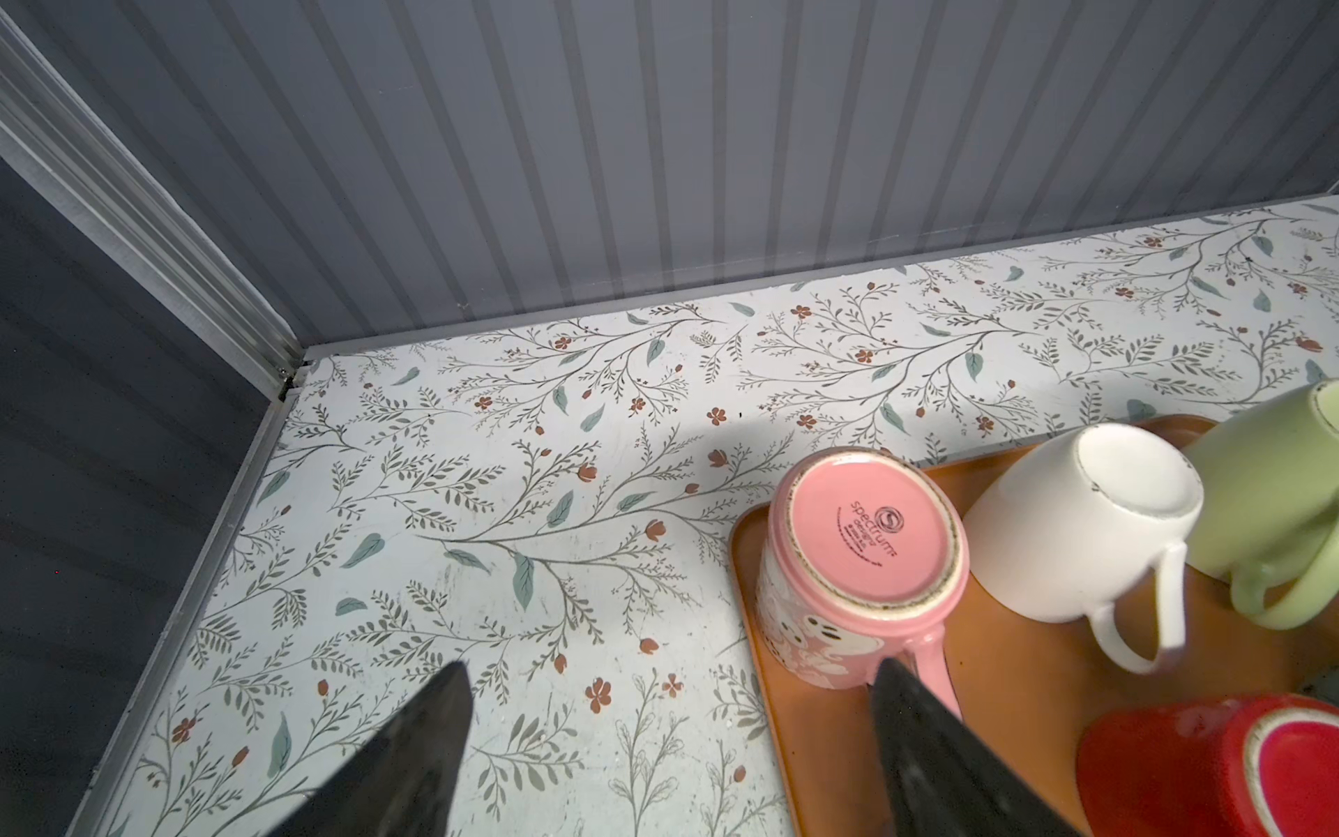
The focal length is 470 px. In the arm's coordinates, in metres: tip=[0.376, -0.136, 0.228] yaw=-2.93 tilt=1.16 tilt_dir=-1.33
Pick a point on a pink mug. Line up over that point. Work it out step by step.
Pink mug: pixel (862, 579)
Going straight down, the gripper lands at: (701, 774)
Error right in the picture ≈ 0.074 m
Error up in the picture ≈ 0.055 m
Picture right, in the arm's axes = (cos(yaw), sin(yaw)) = (cos(-2.93), sin(-2.93)) = (-0.978, -0.210)
Picture up, in the arm's axes = (-sin(yaw), cos(yaw)) = (0.210, -0.978)
Move = error right · picture right + error up · picture up = 0.074 · (-0.978, -0.210) + 0.055 · (0.210, -0.978) = (-0.061, -0.069) m
New position = tip + move = (0.376, -0.136) + (-0.061, -0.069) = (0.315, -0.205) m
Distance to move = √((-0.061)² + (-0.069)²) = 0.092 m
Already lined up (within 0.02 m)? 0.092 ≥ 0.02, so no
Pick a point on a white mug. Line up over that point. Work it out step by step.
White mug: pixel (1085, 515)
Going straight down, the gripper lands at: (701, 774)
Error right in the picture ≈ 0.196 m
Error up in the picture ≈ 0.089 m
Picture right, in the arm's axes = (cos(yaw), sin(yaw)) = (cos(-2.93), sin(-2.93)) = (-0.978, -0.210)
Picture up, in the arm's axes = (-sin(yaw), cos(yaw)) = (0.210, -0.978)
Move = error right · picture right + error up · picture up = 0.196 · (-0.978, -0.210) + 0.089 · (0.210, -0.978) = (-0.173, -0.128) m
New position = tip + move = (0.376, -0.136) + (-0.173, -0.128) = (0.203, -0.264) m
Distance to move = √((-0.173)² + (-0.128)²) = 0.215 m
Already lined up (within 0.02 m)? 0.215 ≥ 0.02, so no
